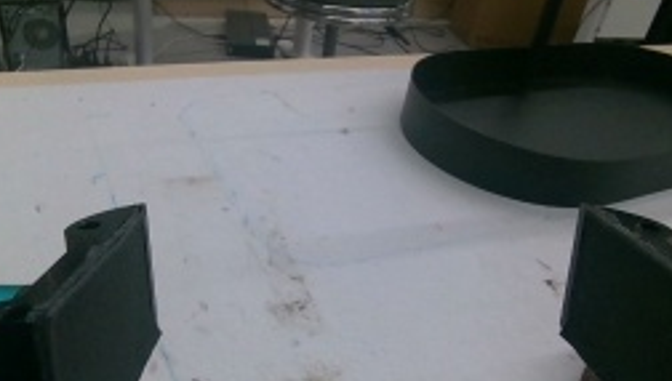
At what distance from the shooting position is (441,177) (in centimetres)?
33.1

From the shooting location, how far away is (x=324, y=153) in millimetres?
335

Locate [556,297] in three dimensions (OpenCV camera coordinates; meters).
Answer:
(0.096, 0.047, 0.256)

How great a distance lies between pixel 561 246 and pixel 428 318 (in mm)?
98

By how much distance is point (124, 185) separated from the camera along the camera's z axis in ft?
0.915

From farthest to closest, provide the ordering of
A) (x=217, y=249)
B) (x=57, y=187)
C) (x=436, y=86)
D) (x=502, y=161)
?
(x=436, y=86) > (x=502, y=161) > (x=57, y=187) > (x=217, y=249)

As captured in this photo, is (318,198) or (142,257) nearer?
(142,257)

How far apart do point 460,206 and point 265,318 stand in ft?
0.439

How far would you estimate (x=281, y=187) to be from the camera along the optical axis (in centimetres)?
29.8

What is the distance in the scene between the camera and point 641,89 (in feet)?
1.673

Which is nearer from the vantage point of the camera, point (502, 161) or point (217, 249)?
point (217, 249)

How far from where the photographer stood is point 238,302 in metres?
0.223

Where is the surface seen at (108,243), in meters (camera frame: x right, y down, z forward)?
(-0.034, 0.008, 0.084)

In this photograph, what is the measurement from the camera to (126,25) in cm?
213.5

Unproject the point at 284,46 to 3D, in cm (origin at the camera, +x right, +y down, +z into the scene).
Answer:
(-20.4, -55.5, 229.0)

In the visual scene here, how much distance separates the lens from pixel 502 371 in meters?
0.213

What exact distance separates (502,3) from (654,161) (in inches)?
94.84

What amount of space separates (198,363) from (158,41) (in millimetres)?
2170

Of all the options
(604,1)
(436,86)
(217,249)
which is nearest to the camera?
(217,249)

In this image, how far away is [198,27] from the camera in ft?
7.790

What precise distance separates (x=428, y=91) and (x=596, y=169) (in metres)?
0.136

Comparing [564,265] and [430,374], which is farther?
[564,265]

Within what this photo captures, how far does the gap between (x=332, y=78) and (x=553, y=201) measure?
0.185 meters
